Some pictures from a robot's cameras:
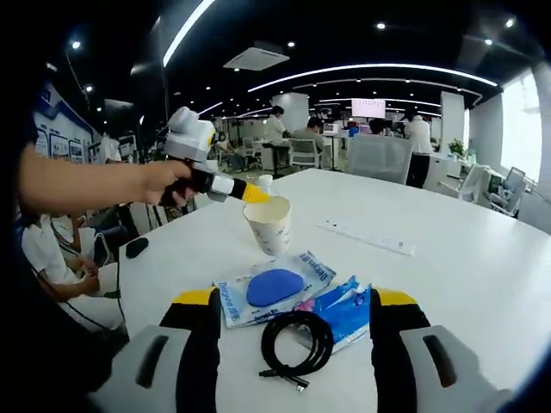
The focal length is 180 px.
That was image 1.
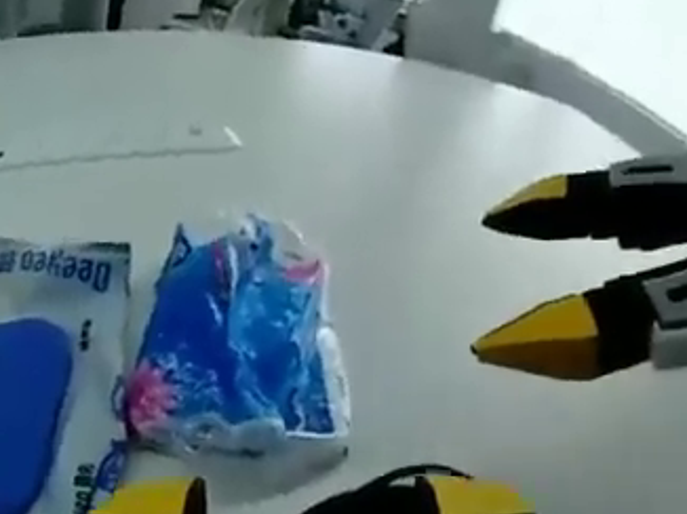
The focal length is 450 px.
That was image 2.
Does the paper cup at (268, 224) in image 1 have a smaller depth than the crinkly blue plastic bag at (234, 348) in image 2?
no
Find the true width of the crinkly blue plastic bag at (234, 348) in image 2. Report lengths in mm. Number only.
100
